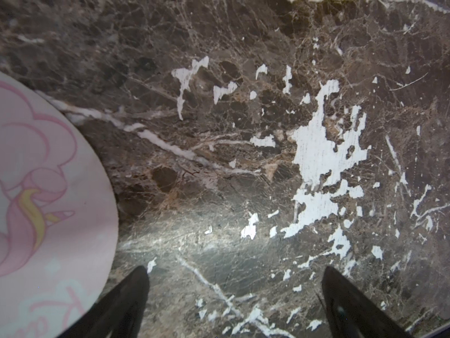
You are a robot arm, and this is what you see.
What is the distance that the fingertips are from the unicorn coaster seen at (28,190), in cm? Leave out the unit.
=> 12.2
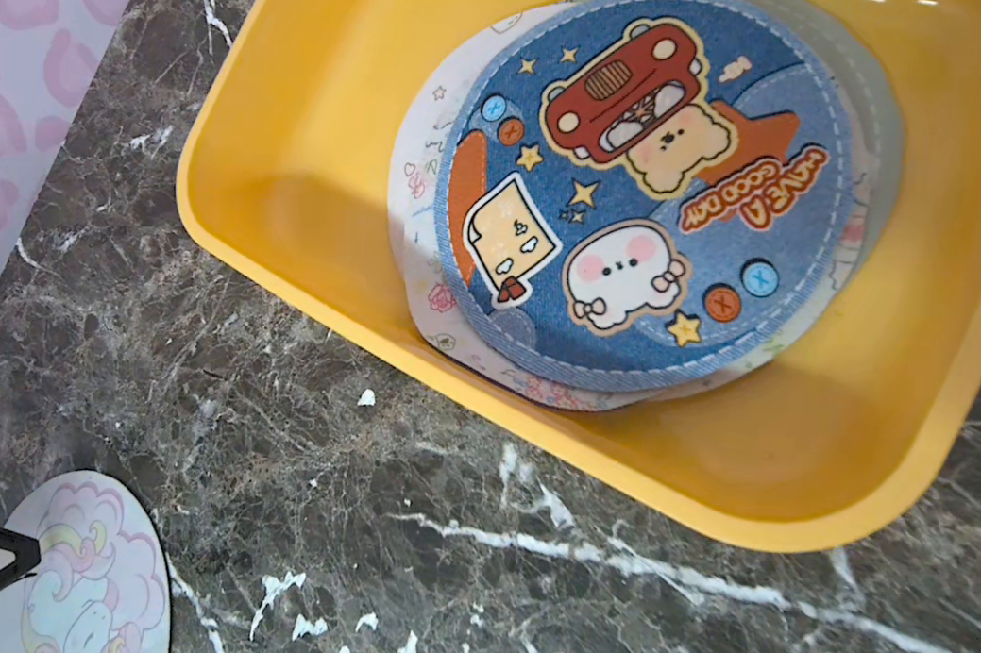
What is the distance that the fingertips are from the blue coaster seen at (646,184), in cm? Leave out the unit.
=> 22.9
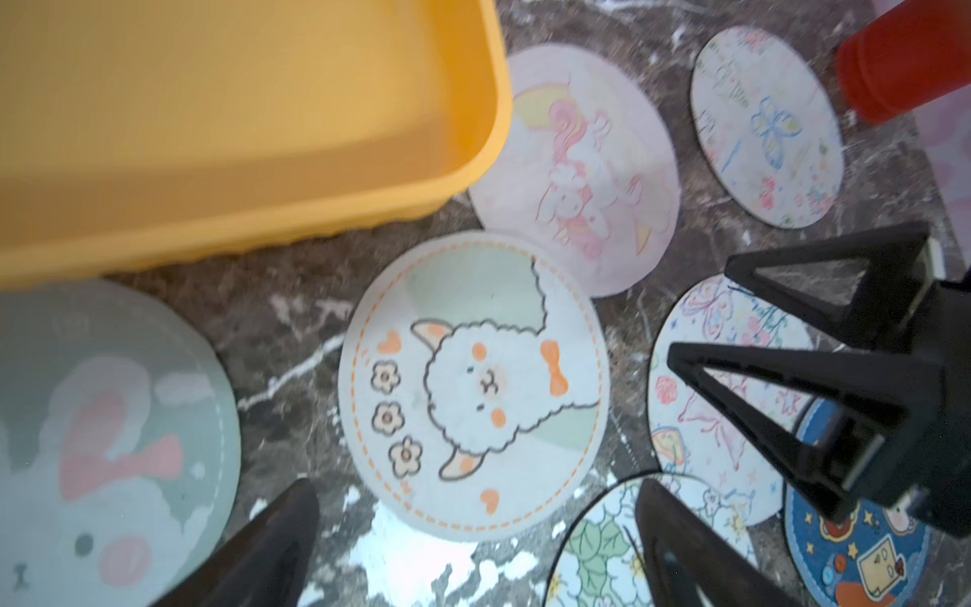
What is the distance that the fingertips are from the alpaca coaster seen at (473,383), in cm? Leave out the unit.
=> 12.2
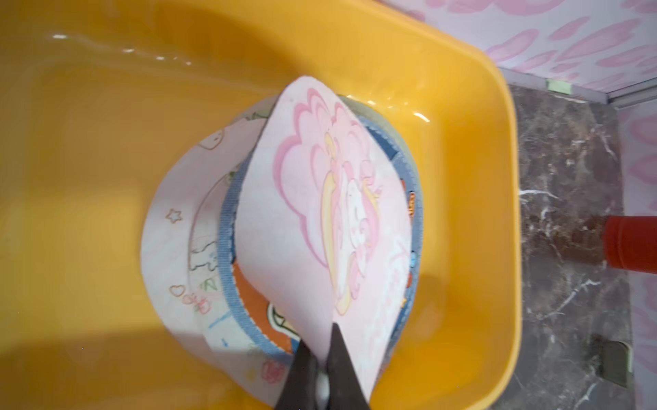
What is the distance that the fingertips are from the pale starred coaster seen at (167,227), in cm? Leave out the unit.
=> 11.0
